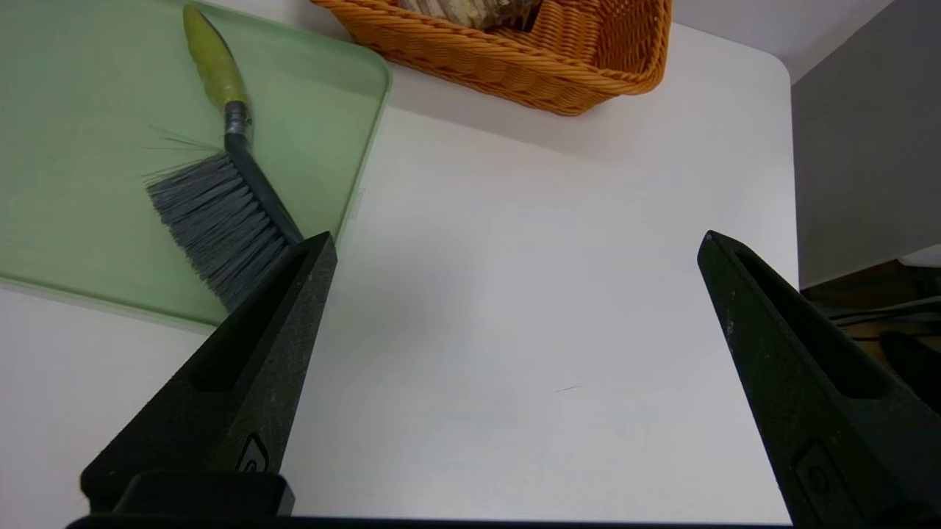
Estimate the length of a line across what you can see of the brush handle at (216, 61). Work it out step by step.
Physical span: about 2.9 cm
Opposite edges: (197, 69), (231, 56)
Span in pixels = sqrt((231 - 197)^2 + (69 - 56)^2) = 36 px
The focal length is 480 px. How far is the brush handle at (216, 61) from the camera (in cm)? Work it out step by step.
Depth = focal length * physical span / span in pixels = 480 * 2.9 / 36 = 38.7 cm
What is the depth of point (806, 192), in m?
0.86
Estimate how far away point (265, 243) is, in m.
0.31
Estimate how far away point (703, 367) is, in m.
0.39
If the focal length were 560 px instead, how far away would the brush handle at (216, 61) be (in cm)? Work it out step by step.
Depth = focal length * physical span / span in pixels = 560 * 2.9 / 36 = 45.1 cm
